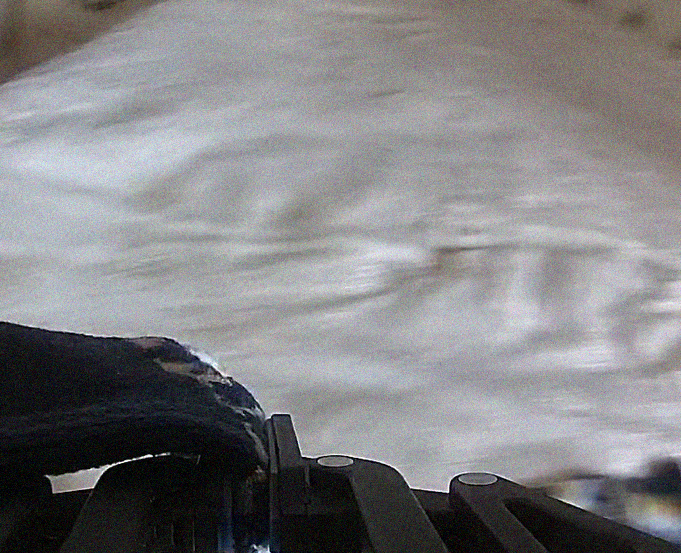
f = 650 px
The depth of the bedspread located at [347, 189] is 61.6 cm.
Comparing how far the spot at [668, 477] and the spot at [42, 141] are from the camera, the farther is the spot at [42, 141].
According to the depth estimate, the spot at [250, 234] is 51.3 cm from the camera.
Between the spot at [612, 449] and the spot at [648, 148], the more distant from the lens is the spot at [648, 148].
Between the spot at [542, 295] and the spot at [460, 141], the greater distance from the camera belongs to the spot at [460, 141].
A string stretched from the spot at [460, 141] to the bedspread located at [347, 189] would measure 25.1 cm.
